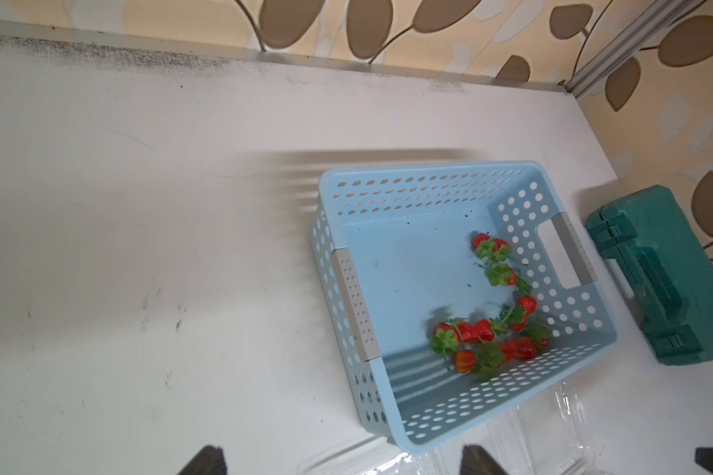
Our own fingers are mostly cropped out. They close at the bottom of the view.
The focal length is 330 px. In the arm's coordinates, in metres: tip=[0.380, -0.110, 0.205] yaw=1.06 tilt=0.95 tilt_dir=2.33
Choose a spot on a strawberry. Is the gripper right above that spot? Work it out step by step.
Strawberry: pixel (466, 360)
Spot straight below the gripper: (252, 443)
Offset right in the picture ≈ 0.206 m
Offset up in the picture ≈ 0.071 m
Picture right, in the arm's axes = (cos(yaw), sin(yaw)) = (cos(1.06), sin(1.06)) = (0.489, 0.872)
Picture up, in the arm's axes = (-sin(yaw), cos(yaw)) = (-0.872, 0.489)
Move = offset right * picture right + offset up * picture up = 0.206 * (0.489, 0.872) + 0.071 * (-0.872, 0.489) = (0.039, 0.214) m
Goal = tip + move = (0.380, -0.110) + (0.039, 0.214) = (0.419, 0.104) m
Distance to move = sqrt(0.039^2 + 0.214^2) = 0.218 m
Lined up (within 0.02 m)? 0.218 >= 0.02, so no
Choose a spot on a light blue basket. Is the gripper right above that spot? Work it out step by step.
Light blue basket: pixel (398, 221)
Spot straight below the gripper: (252, 443)
Offset right in the picture ≈ 0.142 m
Offset up in the picture ≈ 0.219 m
Picture right, in the arm's axes = (cos(yaw), sin(yaw)) = (cos(1.06), sin(1.06)) = (0.489, 0.872)
Picture up, in the arm's axes = (-sin(yaw), cos(yaw)) = (-0.872, 0.489)
Move = offset right * picture right + offset up * picture up = 0.142 * (0.489, 0.872) + 0.219 * (-0.872, 0.489) = (-0.122, 0.231) m
Goal = tip + move = (0.380, -0.110) + (-0.122, 0.231) = (0.258, 0.121) m
Distance to move = sqrt((-0.122)^2 + 0.231^2) = 0.261 m
Lined up (within 0.02 m)? 0.261 >= 0.02, so no
